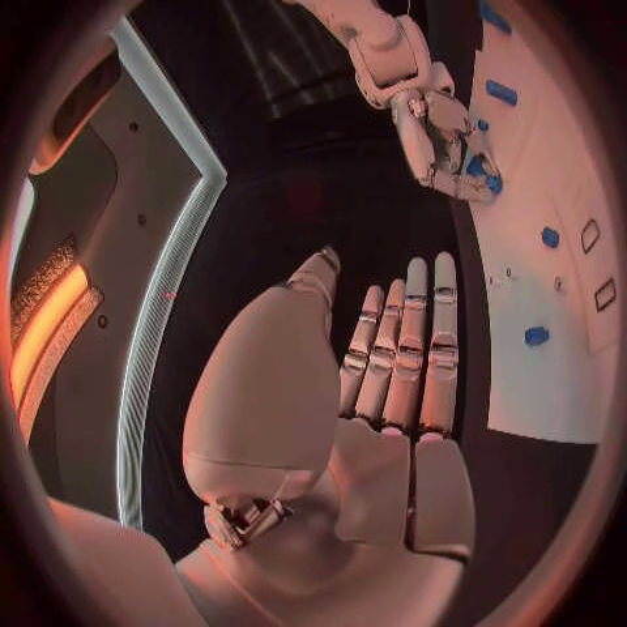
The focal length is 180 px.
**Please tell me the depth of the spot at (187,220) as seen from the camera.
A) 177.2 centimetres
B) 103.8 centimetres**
B)

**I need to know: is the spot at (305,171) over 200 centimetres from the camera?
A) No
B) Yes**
A)

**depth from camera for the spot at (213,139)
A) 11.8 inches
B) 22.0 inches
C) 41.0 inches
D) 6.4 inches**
C)

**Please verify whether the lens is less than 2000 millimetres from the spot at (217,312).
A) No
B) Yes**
B)

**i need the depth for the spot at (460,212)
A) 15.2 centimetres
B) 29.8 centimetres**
B)

